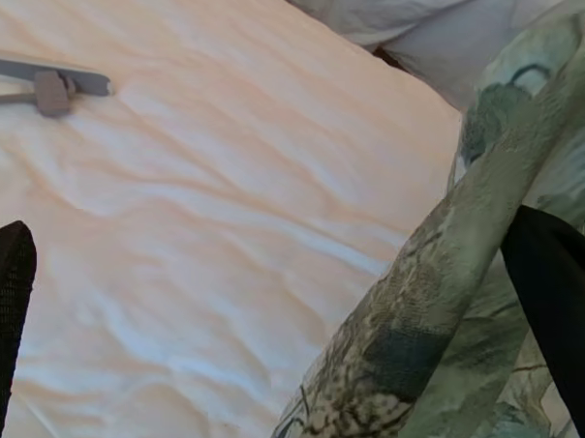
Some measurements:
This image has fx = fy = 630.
### Which has more distance from the camera: the point at 375,129 or the point at 208,264?
point at 375,129

### Estimate depth: the point at 96,206. (Unit: metres) Round it. Just the number.
0.51

### From this vantage point, how far off is the point at 282,342, in metres? Round it. Just the number.
0.48

### Tell me if the point at 134,250 is beyond 0.96 metres from the camera.
no

### How far are the point at 375,129 and the point at 208,264 from each other, in metres? Round it. Just the number.
0.26

### More than 1 metre between the camera and the point at 262,45?
no

### So how far away from us is the point at 16,180 in this picture, in metres? Round it. Just the number.
0.50

### How far apart, point to point, are the point at 262,45 and the point at 16,180, in metres? Round it. Just the number.
0.33

